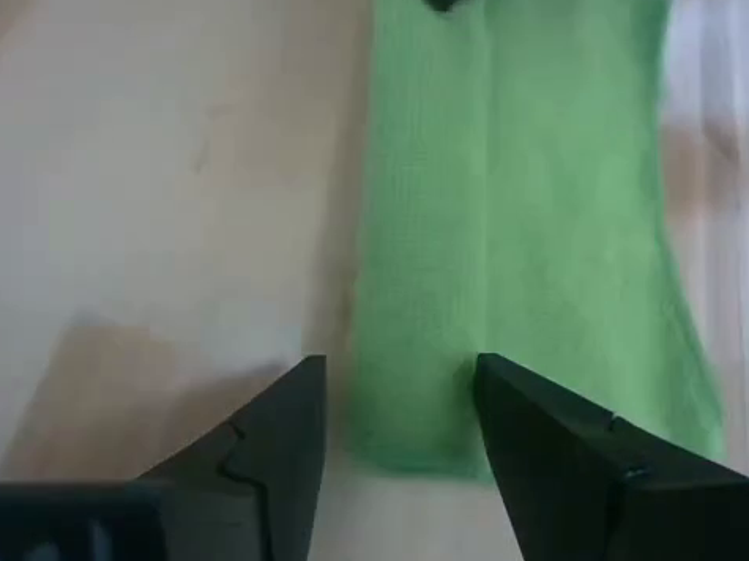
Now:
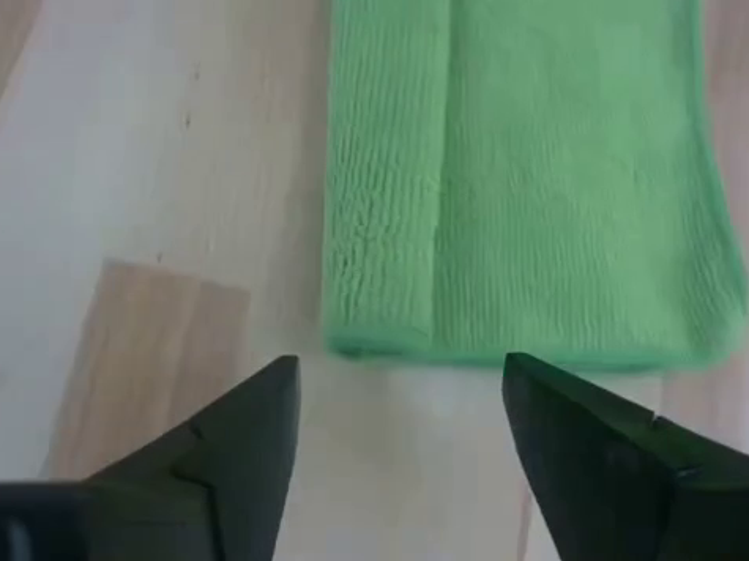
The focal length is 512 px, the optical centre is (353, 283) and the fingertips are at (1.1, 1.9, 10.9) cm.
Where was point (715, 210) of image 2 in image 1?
[685, 327]
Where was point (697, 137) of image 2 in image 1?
[664, 261]
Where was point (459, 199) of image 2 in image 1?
[493, 297]
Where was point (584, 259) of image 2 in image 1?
[589, 368]
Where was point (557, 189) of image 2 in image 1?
[565, 296]
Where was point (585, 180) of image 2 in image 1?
[586, 292]
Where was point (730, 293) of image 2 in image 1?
[708, 411]
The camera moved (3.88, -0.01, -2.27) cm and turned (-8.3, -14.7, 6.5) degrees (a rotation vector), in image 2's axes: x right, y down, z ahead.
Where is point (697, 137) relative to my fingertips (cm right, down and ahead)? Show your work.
Same point in image 1: (664, 261)
Lens distortion: small
Without the rotation = (664, 261) rotated by (8.3, 14.7, -6.5) degrees = (884, 118)
Parallax in x = 884 - 697 = 187 px
Pixels from centre = 884 - 353 = 531 px
Depth = (focal length * move right - pixels from centre * move ahead) / parallax = (512 * 3.88 - 531 * (-2.27)) / 187 = (1986.56 - (-1205.37)) / 187 = 3191.93 / 187 = 17.1 cm
Right of the camera = (x - centre x) * depth / focal length = (697 - 353) * 17.1 / 512 = 11.5 cm
Down from the camera = (y - centre y) * depth / focal length = (137 - 283) * 17.1 / 512 = -4.9 cm
Offset = (right, down, depth) - fingertips = (11.5, -4.9, 17.1) - (1.1, 1.9, 10.9) = (10.4, -6.8, 6.2) cm
Between the fingers? no
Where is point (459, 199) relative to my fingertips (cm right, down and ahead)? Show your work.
Same point in image 1: (493, 297)
Lens distortion: small
Without the rotation = (493, 297) rotated by (8.3, 14.7, -6.5) degrees = (647, 193)
Parallax in x = 647 - 459 = 188 px
Pixels from centre = 647 - 353 = 294 px
Depth = (focal length * move right - pixels from centre * move ahead) / parallax = (512 * 3.88 - 294 * (-2.27)) / 188 = (1986.56 - (-667.38)) / 188 = 2653.94 / 188 = 14.1 cm
Right of the camera = (x - centre x) * depth / focal length = (459 - 353) * 14.1 / 512 = 2.9 cm
Down from the camera = (y - centre y) * depth / focal length = (199 - 283) * 14.1 / 512 = -2.3 cm
Offset = (right, down, depth) - fingertips = (2.9, -2.3, 14.1) - (1.1, 1.9, 10.9) = (1.8, -4.2, 3.2) cm
Between the fingers? no
